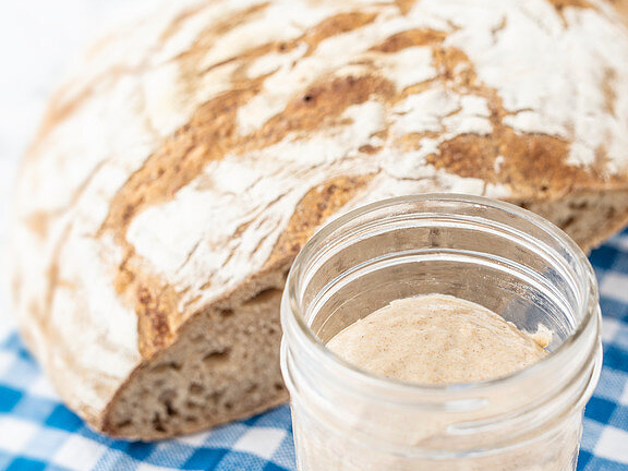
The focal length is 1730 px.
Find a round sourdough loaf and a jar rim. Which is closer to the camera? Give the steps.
Round sourdough loaf: at (300, 152), depth ≈ 56.0 cm
Jar rim: at (450, 389), depth ≈ 43.7 cm
Depths: 43.7 < 56.0
Closer: jar rim
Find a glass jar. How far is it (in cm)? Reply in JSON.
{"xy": [437, 454], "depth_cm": 45.0}
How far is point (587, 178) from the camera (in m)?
0.574
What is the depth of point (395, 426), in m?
0.449
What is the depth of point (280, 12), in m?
0.604
